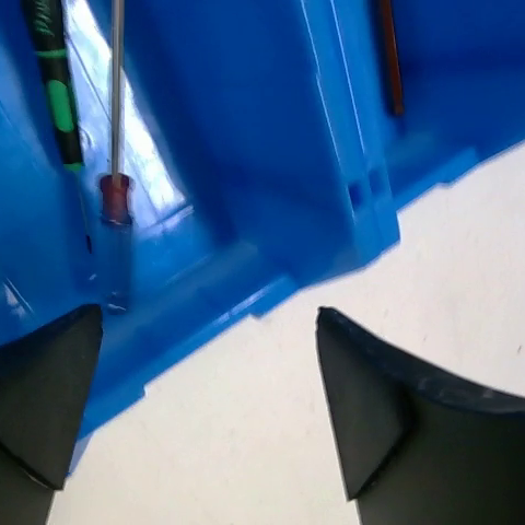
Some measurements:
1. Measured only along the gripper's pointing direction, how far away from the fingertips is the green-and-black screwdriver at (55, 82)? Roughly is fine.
11 cm
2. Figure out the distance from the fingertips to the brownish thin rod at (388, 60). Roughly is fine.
24 cm
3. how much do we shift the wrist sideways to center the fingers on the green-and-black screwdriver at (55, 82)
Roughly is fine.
left: 7 cm
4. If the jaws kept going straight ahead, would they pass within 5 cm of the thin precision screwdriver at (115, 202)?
nope
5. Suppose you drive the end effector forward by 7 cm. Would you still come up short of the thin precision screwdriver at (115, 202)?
yep
